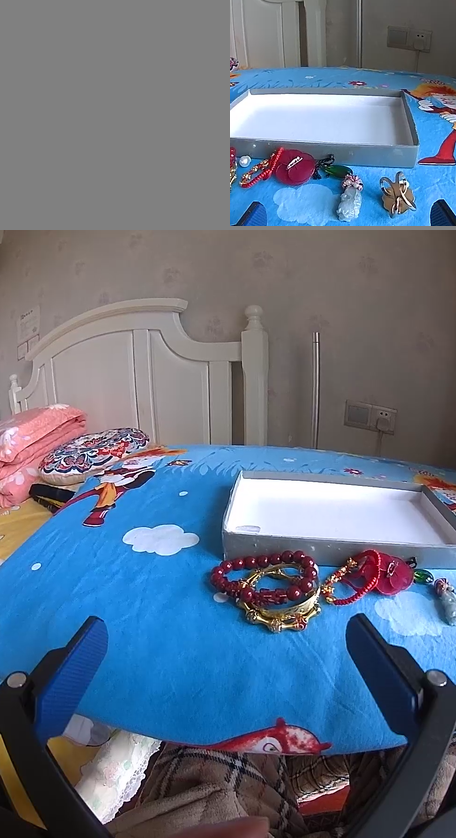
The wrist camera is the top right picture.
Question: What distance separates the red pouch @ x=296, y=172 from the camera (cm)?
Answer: 23.3 centimetres.

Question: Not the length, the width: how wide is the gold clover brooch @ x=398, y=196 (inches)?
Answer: 1.2 inches.

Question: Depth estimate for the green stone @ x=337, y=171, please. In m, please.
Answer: 0.254 metres.

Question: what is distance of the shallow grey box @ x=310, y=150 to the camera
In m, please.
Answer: 0.257 metres.

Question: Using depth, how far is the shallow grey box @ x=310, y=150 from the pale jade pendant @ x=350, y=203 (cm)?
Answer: 8.3 centimetres.

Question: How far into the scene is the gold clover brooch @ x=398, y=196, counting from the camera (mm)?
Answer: 208 millimetres.

